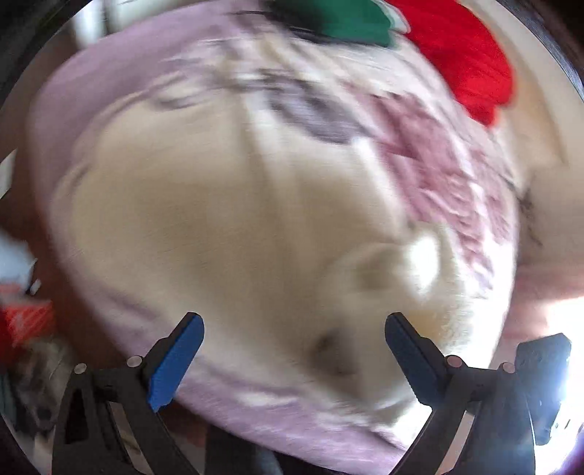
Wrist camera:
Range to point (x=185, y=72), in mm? The camera is 195 millimeters from point (x=185, y=72).
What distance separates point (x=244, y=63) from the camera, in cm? 22.5 centimeters from the camera.
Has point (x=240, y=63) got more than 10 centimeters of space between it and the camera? yes
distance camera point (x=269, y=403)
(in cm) Estimated at 20.4 centimeters.
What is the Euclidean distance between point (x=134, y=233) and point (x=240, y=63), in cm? That's roughly 25.8 centimeters.
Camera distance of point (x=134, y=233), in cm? Point (x=134, y=233) sits about 17.8 centimeters away.
